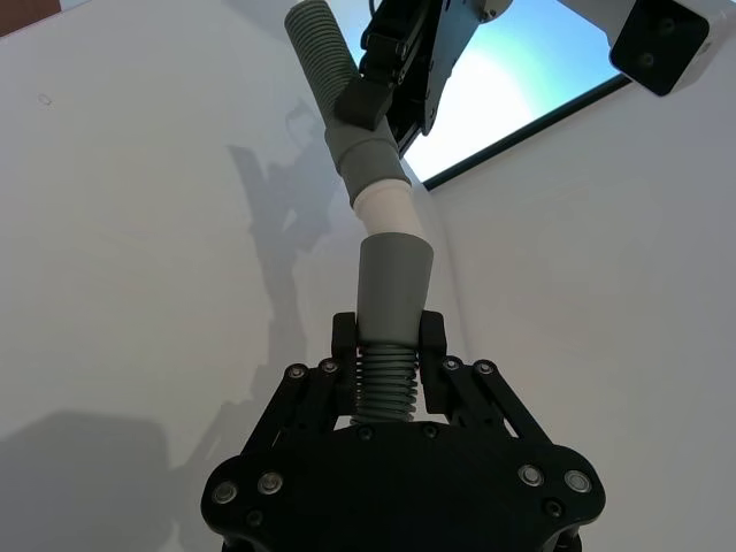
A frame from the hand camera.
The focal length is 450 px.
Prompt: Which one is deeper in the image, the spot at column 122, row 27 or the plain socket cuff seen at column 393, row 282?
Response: The spot at column 122, row 27 is further away.

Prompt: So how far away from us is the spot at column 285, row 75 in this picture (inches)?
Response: I'd say 18.3 in.

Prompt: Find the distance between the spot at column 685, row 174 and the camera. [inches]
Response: The spot at column 685, row 174 sits about 28.7 in away.

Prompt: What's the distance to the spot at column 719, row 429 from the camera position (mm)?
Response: It's about 527 mm away.

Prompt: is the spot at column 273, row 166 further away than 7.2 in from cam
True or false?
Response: True.

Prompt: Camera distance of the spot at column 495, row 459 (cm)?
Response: Depth: 11.3 cm.

